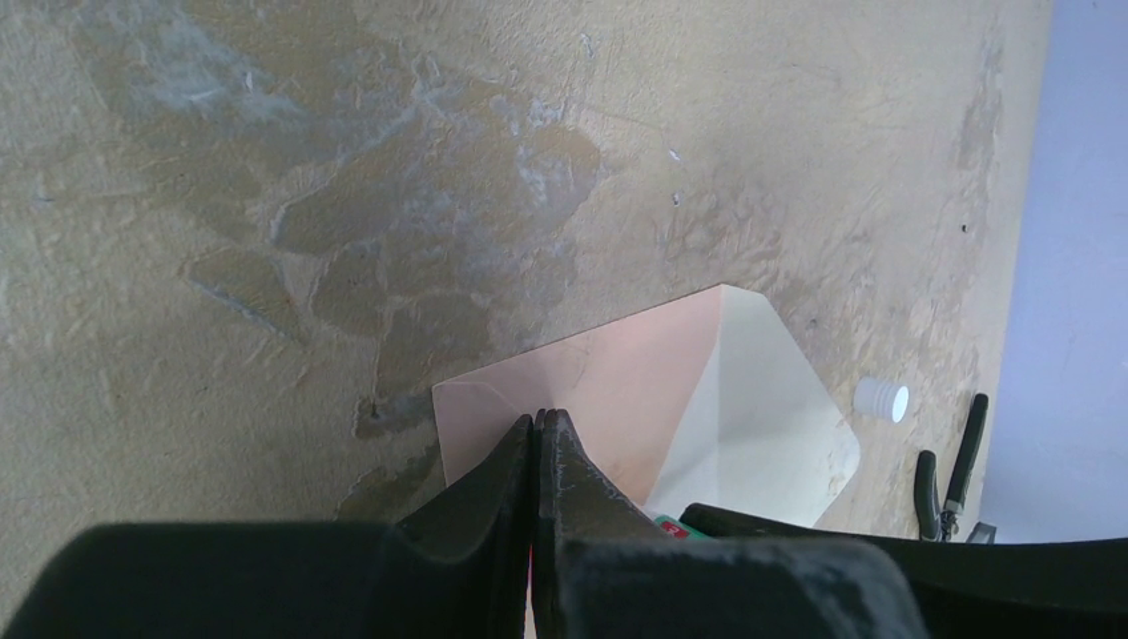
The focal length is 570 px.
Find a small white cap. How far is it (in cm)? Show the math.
Location: (879, 396)
Opposite edges: (855, 391), (907, 406)
Span in the image = √((907 − 855)² + (406 − 391)²) = 54 px
Actual span ≈ 2.6 cm
Distance from the camera = focal length × actual span ÷ span in the image = 570 × 2.6 ÷ 54 = 27.4 cm
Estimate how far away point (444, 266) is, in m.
0.13
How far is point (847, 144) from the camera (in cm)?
24.7
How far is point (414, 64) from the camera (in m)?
0.12
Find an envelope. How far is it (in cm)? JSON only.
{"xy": [691, 393], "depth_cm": 20.1}
